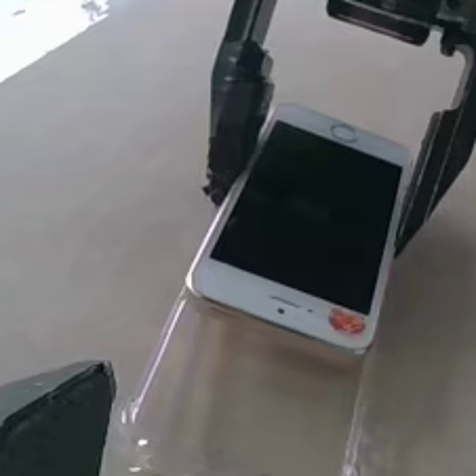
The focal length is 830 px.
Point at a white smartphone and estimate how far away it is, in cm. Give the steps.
Location: (304, 226)
Opposite edges: (227, 193), (393, 255)
Size in pixels = √((393 − 227)² + (255 − 193)²) = 177 px
Real size ≈ 5.7 cm
Depth = focal length × real size / size in pixels = 830 × 5.7 / 177 = 26.7 cm
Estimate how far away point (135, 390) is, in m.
0.225
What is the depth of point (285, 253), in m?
0.253
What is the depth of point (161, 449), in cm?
21.2
